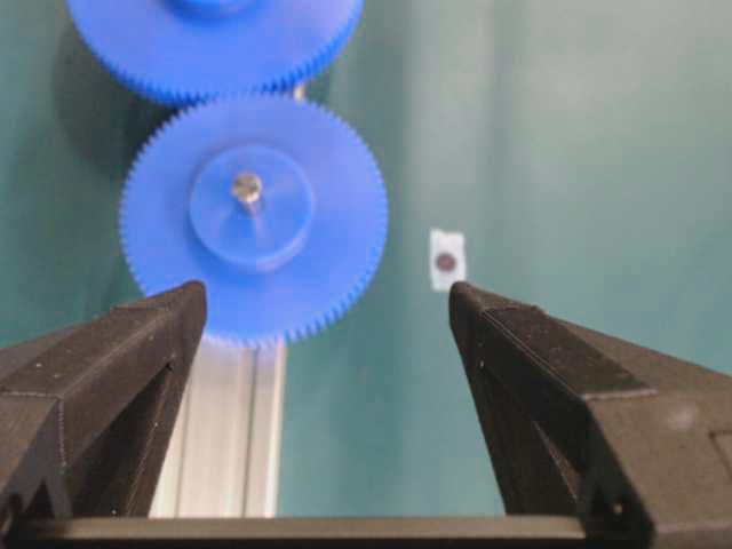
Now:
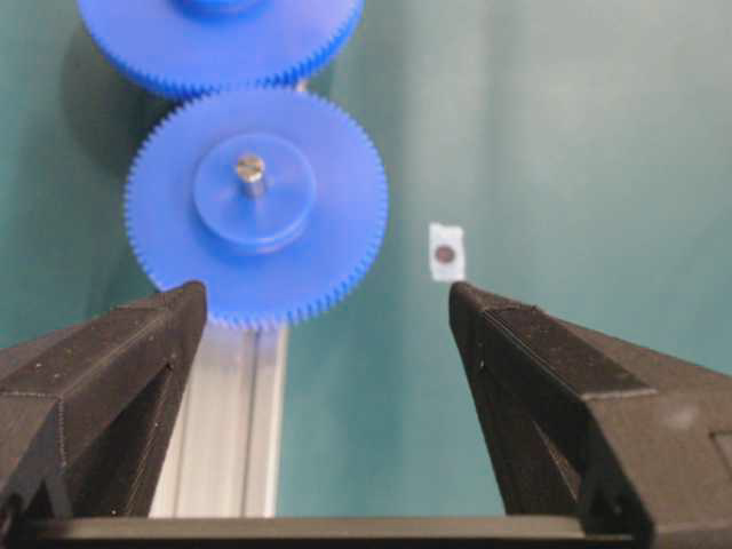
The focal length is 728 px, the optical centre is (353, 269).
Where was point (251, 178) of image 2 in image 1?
[248, 199]
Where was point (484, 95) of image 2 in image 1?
[488, 94]
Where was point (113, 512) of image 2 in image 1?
on the gripper
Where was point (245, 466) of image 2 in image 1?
[244, 481]
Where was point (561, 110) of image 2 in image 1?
[566, 110]
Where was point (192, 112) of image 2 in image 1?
[187, 123]
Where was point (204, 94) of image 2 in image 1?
[199, 102]
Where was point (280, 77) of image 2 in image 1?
[278, 83]
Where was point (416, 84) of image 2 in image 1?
[418, 82]
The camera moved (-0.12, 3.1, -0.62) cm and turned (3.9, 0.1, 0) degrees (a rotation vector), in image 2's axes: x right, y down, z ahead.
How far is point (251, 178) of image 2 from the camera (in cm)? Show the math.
In image 1: (248, 199)
Lens distortion: small
Corrected for the turn = (248, 199) rotated by (-3.9, -0.1, 0) degrees = (247, 249)
Parallax in y = 249 - 178 = 71 px
Pixels from centre = 249 - 269 = -20 px
Depth = (focal length × move down - pixels from centre × move ahead) / parallax = (728 × 3.1 - (-20) × (-0.62)) / 71 = (2256.8 - 12.4) / 71 = 2244.4 / 71 = 31.6 cm
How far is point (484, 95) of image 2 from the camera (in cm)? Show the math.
In image 1: (488, 94)
Lens distortion: small
Corrected for the turn = (488, 94) rotated by (-3.9, -0.1, 0) degrees = (485, 146)
Parallax in y = 146 - 95 = 51 px
Pixels from centre = 146 - 269 = -123 px
Depth = (focal length × move down - pixels from centre × move ahead) / parallax = (728 × 3.1 - (-123) × (-0.62)) / 51 = (2256.8 - 76.26) / 51 = 2180.54 / 51 = 42.8 cm
